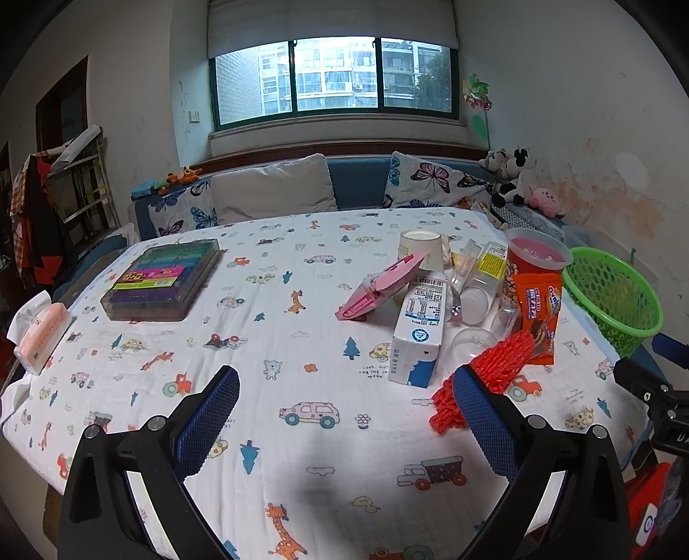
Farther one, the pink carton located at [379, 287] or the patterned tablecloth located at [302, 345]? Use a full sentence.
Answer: Seen from the camera, of the pink carton located at [379, 287] and the patterned tablecloth located at [302, 345] the further one is the patterned tablecloth.
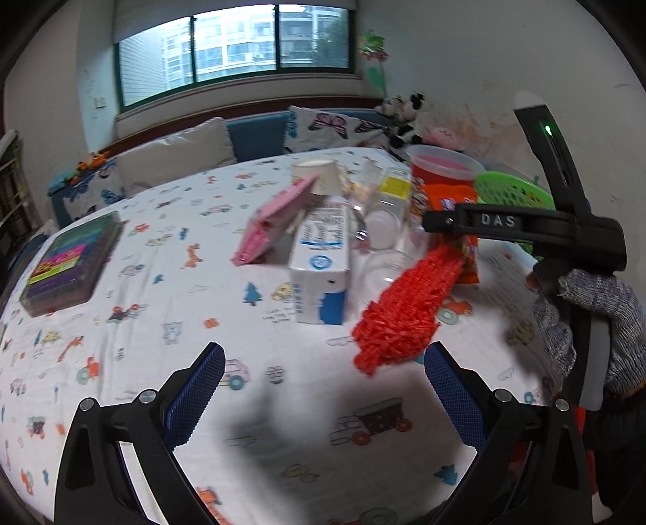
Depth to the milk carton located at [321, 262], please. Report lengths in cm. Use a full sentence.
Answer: From the viewpoint of this photo, the milk carton located at [321, 262] is 17.0cm away.
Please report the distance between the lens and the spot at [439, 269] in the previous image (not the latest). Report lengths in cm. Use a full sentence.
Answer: The camera depth at the spot at [439, 269] in the previous image (not the latest) is 30.9cm.
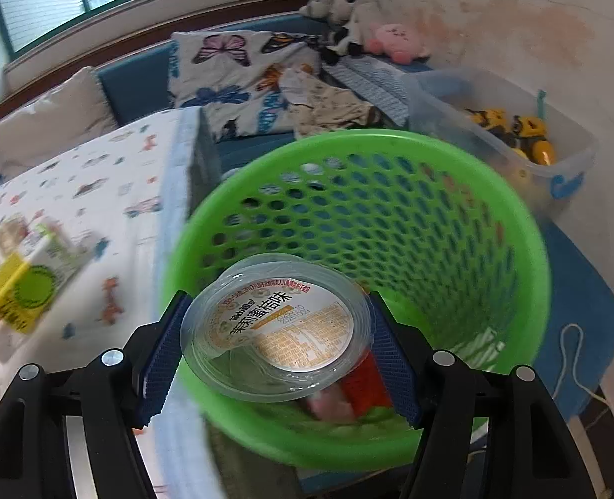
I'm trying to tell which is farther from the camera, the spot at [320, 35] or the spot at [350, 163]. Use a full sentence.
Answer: Between the spot at [320, 35] and the spot at [350, 163], the more distant from the lens is the spot at [320, 35].
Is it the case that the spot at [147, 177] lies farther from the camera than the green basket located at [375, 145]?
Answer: yep
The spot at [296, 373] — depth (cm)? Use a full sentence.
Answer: The z-distance from the camera to the spot at [296, 373] is 11.3cm.
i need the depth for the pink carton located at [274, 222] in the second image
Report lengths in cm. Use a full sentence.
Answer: From the lens, the pink carton located at [274, 222] in the second image is about 19.0cm away.
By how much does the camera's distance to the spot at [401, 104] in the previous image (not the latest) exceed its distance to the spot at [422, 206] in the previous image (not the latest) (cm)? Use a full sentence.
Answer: Relative to the spot at [422, 206] in the previous image (not the latest), the spot at [401, 104] in the previous image (not the latest) is further back by 94.0cm.
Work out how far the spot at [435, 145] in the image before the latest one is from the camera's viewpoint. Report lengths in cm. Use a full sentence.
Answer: In camera coordinates, the spot at [435, 145] in the image before the latest one has a depth of 110.5cm.
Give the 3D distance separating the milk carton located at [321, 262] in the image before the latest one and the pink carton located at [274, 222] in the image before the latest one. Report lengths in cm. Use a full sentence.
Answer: The actual distance between the milk carton located at [321, 262] in the image before the latest one and the pink carton located at [274, 222] in the image before the latest one is close to 5.3cm.
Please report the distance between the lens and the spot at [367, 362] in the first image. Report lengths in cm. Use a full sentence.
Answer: The depth of the spot at [367, 362] in the first image is 26.9cm.
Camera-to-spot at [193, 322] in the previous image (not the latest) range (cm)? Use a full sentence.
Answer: The picture puts the spot at [193, 322] in the previous image (not the latest) at a depth of 20.8cm.
